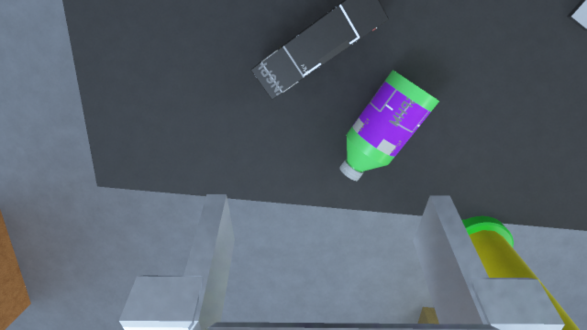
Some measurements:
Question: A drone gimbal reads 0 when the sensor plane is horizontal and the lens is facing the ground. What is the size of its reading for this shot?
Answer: 24°.

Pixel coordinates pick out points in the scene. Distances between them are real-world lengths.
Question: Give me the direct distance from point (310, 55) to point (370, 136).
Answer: 4.7 in.

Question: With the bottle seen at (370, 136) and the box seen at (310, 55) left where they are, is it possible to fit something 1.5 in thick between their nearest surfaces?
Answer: Yes.

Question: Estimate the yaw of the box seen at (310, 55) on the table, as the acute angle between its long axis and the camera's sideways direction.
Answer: 35°.

